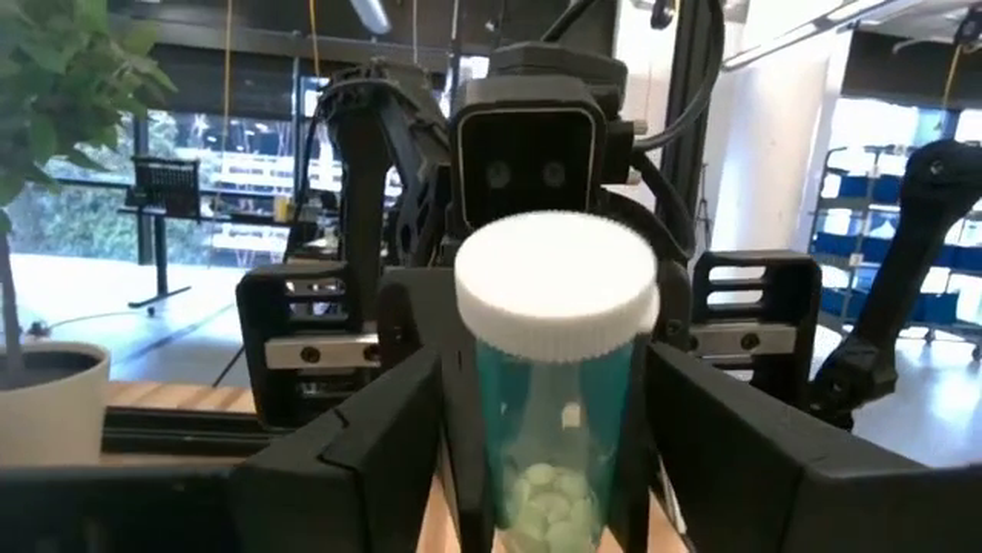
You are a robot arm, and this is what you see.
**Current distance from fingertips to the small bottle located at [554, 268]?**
0.051 m

